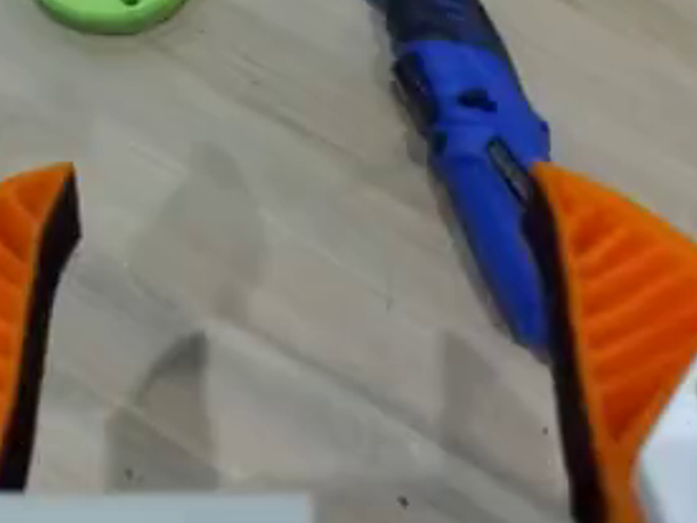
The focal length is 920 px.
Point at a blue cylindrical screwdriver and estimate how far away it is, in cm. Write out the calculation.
Pixel: (465, 114)
Edges: (430, 162), (536, 114)
Size in the image = sqrt((536 - 430)^2 + (162 - 114)^2) = 116 px
Physical size: about 5.2 cm
Distance from the camera = focal length * physical size / size in the image = 920 * 5.2 / 116 = 41.2 cm
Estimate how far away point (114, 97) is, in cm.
44.2
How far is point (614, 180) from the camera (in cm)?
45.4
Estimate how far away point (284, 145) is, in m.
0.443
